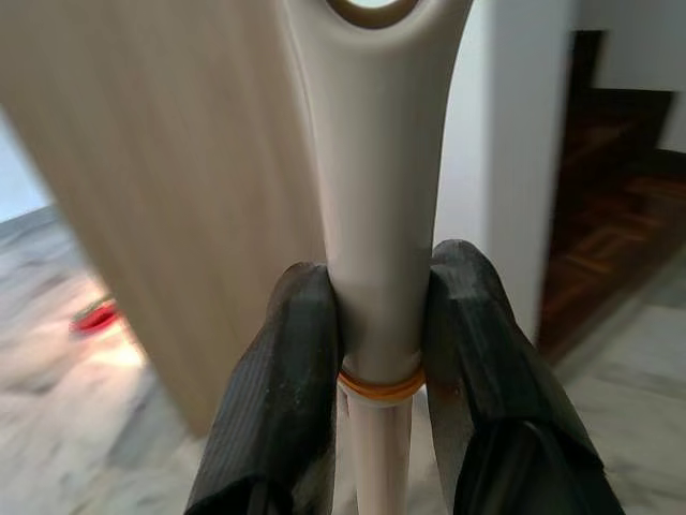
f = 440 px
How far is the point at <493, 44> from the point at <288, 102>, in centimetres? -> 43.0 cm
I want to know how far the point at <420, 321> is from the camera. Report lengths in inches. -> 3.4 in
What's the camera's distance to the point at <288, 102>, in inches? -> 31.3 in
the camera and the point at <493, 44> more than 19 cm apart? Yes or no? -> yes
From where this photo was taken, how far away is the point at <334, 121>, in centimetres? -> 6.6 cm
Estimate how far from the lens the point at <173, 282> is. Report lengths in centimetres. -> 80.7 cm
